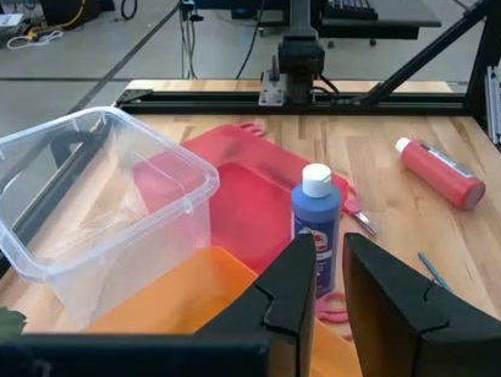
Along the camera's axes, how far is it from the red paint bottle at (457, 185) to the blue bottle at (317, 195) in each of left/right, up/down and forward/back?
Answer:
Left: 211 millimetres, down: 6 millimetres and back: 187 millimetres.
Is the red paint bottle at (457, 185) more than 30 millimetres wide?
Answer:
Yes.
